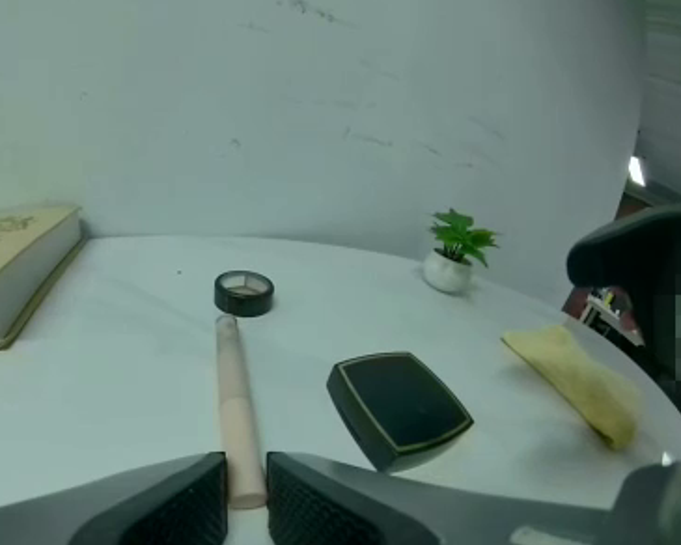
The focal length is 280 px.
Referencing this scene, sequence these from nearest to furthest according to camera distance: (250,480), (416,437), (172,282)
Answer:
(250,480) → (416,437) → (172,282)

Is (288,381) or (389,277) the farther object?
(389,277)

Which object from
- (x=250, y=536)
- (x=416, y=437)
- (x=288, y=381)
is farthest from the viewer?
(x=288, y=381)

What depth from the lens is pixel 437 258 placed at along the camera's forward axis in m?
0.363

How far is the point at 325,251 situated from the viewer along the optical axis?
41.2 centimetres

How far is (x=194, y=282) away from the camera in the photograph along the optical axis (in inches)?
9.34

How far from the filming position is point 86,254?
231mm

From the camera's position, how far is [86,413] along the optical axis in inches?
3.45

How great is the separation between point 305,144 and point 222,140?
11.2 centimetres

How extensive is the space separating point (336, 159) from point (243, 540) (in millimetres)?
434

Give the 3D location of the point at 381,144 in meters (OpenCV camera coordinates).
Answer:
(0.069, -0.197, 0.444)

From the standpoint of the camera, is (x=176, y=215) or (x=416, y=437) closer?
(x=416, y=437)

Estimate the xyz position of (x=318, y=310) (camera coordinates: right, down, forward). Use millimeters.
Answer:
(-19, 34, 250)

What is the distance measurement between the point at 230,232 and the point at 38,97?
0.984 ft

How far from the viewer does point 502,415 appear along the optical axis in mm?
188

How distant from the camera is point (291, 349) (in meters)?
0.188

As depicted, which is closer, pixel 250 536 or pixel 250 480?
pixel 250 536

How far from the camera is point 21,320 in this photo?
11.6cm

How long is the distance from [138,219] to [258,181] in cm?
16.6

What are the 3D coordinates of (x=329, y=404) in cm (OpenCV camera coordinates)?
(-0.4, 7.5, 15.2)

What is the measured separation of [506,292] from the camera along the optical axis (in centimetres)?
48.1

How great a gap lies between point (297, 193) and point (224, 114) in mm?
144

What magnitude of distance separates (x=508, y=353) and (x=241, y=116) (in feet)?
1.309
